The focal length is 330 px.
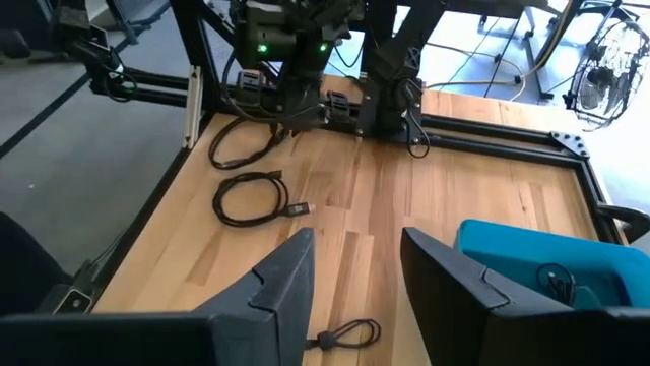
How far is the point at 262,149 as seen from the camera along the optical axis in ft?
2.072

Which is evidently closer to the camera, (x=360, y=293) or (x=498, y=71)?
(x=360, y=293)

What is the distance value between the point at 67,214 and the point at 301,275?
1975 mm

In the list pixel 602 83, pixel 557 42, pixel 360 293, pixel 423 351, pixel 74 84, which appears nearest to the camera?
pixel 423 351

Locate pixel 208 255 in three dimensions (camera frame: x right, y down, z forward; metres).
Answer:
(-0.187, 0.110, 0.500)

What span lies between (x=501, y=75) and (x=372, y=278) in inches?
92.51

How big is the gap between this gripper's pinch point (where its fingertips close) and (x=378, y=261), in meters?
0.411

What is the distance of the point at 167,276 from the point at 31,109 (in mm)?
2324

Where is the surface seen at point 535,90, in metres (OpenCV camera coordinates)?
(1.378, -0.622, 2.203)

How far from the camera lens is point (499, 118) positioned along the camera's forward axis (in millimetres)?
701

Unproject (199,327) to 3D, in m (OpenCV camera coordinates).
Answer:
(-0.014, 0.015, 0.035)

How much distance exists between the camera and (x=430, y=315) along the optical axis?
0.082 metres

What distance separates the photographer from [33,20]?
2.266m

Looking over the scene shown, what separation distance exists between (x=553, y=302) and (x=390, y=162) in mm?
575

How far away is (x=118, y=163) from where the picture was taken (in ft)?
5.866

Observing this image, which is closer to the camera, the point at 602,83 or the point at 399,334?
the point at 399,334

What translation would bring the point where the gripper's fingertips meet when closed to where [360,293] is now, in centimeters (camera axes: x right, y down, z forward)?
(3.0, 13.9, 36.3)

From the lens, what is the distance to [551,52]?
7.718ft

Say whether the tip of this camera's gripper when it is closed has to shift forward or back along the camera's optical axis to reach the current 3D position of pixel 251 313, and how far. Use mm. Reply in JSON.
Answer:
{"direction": "back", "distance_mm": 53}

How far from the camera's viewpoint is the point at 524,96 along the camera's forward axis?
7.086ft

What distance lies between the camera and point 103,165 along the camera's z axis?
1.774m

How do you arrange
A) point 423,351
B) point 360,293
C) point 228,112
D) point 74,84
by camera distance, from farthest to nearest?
point 74,84 > point 228,112 > point 360,293 > point 423,351

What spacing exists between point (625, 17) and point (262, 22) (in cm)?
327.0

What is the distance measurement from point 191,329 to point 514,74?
277.5 centimetres

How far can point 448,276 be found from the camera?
0.072 m

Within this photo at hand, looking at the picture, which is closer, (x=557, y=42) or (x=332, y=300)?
(x=332, y=300)

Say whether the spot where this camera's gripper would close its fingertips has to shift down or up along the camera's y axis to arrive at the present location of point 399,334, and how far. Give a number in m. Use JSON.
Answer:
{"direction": "down", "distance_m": 0.184}
